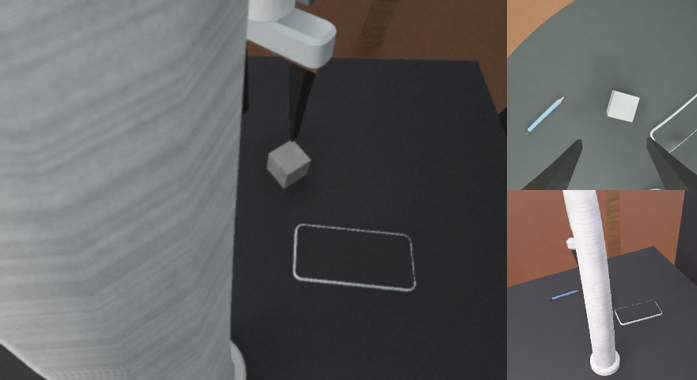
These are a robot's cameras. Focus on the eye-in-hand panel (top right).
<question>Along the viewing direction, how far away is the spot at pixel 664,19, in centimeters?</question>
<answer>Approximately 24.1 centimetres</answer>
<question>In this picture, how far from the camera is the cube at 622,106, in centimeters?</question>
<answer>Approximately 20.9 centimetres</answer>
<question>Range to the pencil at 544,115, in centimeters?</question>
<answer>Approximately 24.3 centimetres</answer>
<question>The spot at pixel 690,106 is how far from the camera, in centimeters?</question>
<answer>Approximately 24.5 centimetres</answer>
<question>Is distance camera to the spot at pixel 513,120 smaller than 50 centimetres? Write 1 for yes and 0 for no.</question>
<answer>1</answer>
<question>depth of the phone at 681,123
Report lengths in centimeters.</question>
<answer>Approximately 24.7 centimetres</answer>
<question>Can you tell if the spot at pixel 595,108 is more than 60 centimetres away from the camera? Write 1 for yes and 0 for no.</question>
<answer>0</answer>
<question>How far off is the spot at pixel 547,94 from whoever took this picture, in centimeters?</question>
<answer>Approximately 24.9 centimetres</answer>
